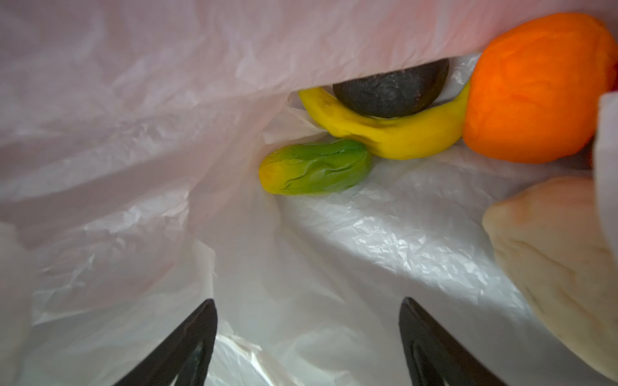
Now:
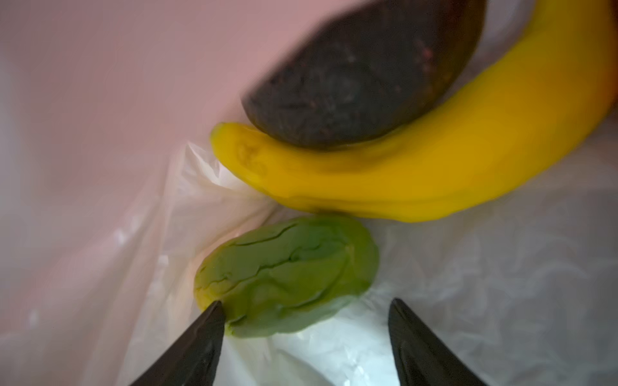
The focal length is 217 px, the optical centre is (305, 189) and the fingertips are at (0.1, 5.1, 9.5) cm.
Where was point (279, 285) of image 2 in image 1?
[327, 163]
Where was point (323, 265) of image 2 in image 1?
[354, 156]
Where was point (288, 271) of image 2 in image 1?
[336, 157]
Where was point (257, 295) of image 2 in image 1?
[313, 166]
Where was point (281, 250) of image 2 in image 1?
[334, 148]
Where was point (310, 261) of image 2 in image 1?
[349, 153]
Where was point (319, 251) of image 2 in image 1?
[354, 150]
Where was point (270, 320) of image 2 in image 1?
[318, 176]
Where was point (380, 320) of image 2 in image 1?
[356, 207]
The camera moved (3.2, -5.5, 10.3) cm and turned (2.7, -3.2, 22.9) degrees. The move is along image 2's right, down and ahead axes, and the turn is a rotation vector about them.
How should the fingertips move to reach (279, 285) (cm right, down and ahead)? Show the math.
In image 1: (327, 163)
Lens distortion: small
Corrected for the turn = (327, 163) rotated by (-2.7, 3.2, -22.9) degrees = (329, 164)
Disparity in y = 164 - 285 = -121 px
Pixels from centre = 164 - 189 = -25 px
Depth = (focal length · move down - pixels from centre · move ahead) / disparity = (217 · (-5.5) - (-25) · 10.3) / (-121) = (-1193.5 - (-257.5)) / (-121) = -936 / (-121) = 7.7 cm
Right of the camera ≈ -0.9 cm
Down from the camera ≈ 3.2 cm
Offset = (right, down, depth) - fingertips = (-0.9, 3.2, 7.7) - (0.1, 5.1, 9.5) = (-1.0, -1.9, -1.8) cm
Between the fingers? no
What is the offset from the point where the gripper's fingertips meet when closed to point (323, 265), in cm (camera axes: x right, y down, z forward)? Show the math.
In image 1: (354, 156)
Lens distortion: small, but non-square pixels can throw off triangulation
Depth ≈ 8.3 cm
Right of the camera ≈ 0.7 cm
Down from the camera ≈ 2.7 cm
Offset = (right, down, depth) - fingertips = (0.7, 2.7, 8.3) - (0.1, 5.1, 9.5) = (0.6, -2.4, -1.2) cm
Between the fingers? no
